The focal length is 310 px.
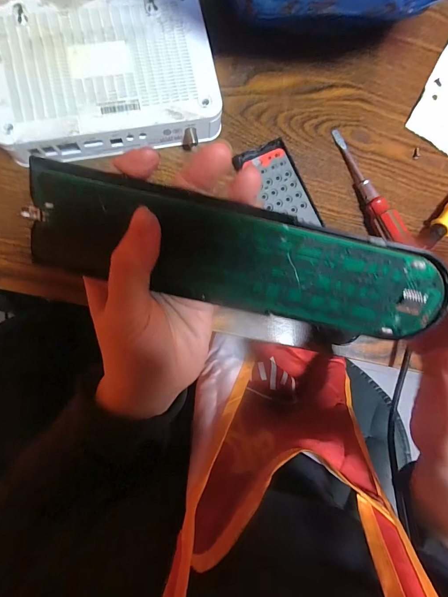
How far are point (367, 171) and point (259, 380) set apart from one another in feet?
0.90

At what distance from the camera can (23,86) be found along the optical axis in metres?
0.24

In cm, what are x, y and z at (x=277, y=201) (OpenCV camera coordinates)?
(4.9, -8.8, 28.2)

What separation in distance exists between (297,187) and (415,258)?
0.581 ft

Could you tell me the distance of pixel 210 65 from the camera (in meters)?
0.26

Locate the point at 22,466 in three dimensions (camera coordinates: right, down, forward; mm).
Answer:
(-161, 136, 252)

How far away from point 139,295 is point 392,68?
13.92 inches

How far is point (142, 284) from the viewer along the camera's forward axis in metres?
0.14

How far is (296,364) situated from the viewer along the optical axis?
46.3 cm

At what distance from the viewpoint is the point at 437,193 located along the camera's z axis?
0.998 feet

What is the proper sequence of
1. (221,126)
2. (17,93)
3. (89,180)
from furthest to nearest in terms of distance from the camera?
(221,126)
(17,93)
(89,180)

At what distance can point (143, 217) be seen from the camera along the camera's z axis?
0.14m

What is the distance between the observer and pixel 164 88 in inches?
10.02

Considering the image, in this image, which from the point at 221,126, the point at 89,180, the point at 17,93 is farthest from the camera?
the point at 221,126

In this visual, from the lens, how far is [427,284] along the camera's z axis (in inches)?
5.18

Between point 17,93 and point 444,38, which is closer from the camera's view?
point 17,93

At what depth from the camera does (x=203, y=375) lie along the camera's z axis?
30.7 cm

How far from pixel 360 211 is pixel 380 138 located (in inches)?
3.14

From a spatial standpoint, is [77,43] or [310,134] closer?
[77,43]

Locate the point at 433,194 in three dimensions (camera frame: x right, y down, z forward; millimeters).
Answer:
(210, -103, 304)

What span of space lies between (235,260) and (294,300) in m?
0.03

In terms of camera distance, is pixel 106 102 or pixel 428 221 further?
pixel 428 221

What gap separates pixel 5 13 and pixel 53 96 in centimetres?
7.2
